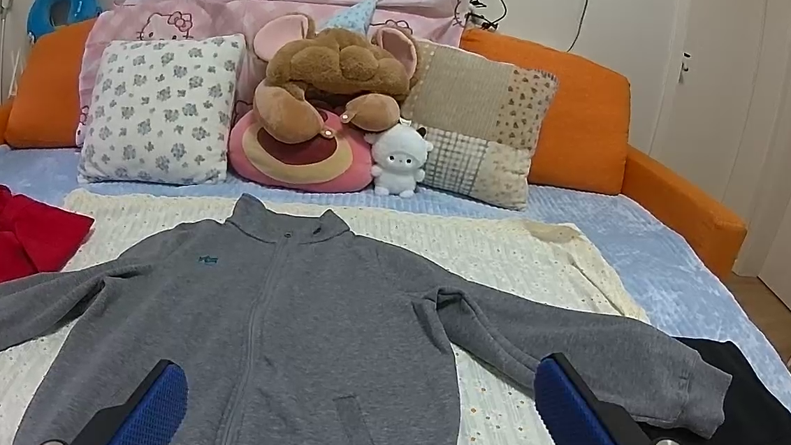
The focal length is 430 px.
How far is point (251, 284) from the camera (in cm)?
56.7
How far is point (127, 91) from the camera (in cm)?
86.9
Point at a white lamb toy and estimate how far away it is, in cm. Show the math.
Location: (399, 151)
Edge pixels: (395, 125), (409, 196)
Span in pixels = sqrt((409 - 395)**2 + (196 - 125)**2) = 72 px
Physical span ~ 16.8 cm
Distance = focal length * physical span / span in pixels = 430 * 16.8 / 72 = 100.3 cm
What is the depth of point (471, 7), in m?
1.135
